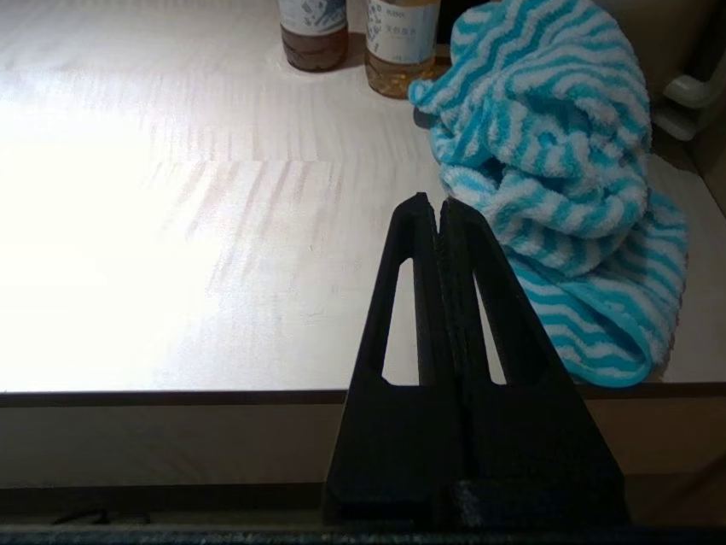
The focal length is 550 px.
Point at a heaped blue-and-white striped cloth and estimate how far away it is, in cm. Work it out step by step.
Position in the image: (537, 103)
Endpoints: (493, 3), (642, 380)
Apparent size = √((642 - 493)² + (380 - 3)²) = 405 px
Real size ≈ 27.9 cm
Distance from the camera = focal length · real size / apparent size = 550 · 27.9 / 405 = 37.9 cm
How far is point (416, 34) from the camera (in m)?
0.47
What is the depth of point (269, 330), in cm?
34.8
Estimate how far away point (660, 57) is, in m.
0.41
